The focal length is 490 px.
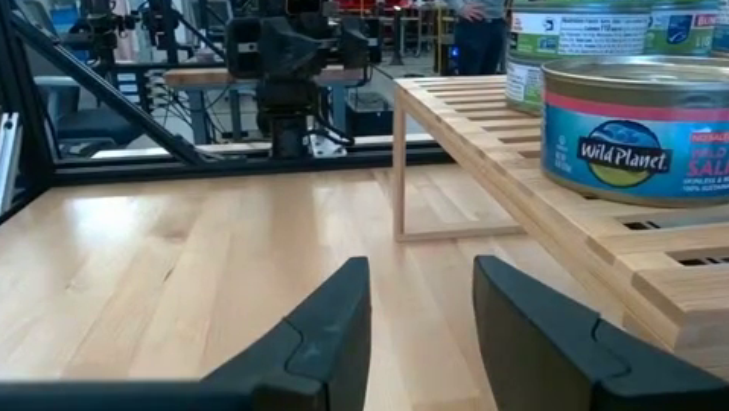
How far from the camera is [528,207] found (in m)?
0.185

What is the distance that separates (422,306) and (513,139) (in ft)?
0.615

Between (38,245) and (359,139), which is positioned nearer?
(38,245)

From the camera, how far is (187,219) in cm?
55.0

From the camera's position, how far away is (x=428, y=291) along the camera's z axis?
0.413 meters

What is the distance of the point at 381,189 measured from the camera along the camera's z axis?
2.062 feet

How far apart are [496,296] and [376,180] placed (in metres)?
0.572

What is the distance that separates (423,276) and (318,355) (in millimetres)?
378

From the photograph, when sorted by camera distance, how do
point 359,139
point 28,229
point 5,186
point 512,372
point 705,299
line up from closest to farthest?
1. point 512,372
2. point 705,299
3. point 28,229
4. point 5,186
5. point 359,139

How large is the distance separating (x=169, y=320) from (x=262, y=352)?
1.150 ft

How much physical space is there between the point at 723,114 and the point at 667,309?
76mm

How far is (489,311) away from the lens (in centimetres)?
9.3

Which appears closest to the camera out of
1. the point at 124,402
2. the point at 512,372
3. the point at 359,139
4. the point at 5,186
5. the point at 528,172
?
the point at 124,402

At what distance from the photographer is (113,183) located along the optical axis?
66.8 cm

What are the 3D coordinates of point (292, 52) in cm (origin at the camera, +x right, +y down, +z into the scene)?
(-8.0, -17.3, 56.0)

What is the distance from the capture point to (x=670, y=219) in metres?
0.168

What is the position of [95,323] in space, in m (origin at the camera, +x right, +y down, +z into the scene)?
(-0.205, 0.090, 0.380)

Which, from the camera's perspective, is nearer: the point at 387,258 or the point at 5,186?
the point at 387,258

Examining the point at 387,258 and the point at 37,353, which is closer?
the point at 37,353

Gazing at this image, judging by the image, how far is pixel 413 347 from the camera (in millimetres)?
348

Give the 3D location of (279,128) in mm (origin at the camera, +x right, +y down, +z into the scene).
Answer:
(-122, -110, 713)

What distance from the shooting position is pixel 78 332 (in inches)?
14.51

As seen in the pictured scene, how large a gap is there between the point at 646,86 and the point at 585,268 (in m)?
0.063
